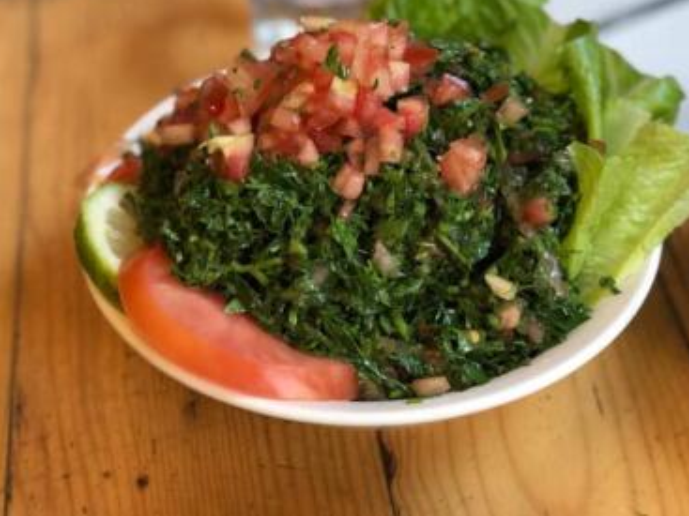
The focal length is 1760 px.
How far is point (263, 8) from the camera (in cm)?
64.2
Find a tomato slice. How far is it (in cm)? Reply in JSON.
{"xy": [222, 338], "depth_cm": 44.8}
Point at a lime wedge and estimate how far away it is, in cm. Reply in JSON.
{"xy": [106, 237], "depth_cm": 48.3}
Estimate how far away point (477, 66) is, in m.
0.497
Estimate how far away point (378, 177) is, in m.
0.458
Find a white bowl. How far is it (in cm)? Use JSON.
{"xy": [417, 409], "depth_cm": 43.5}
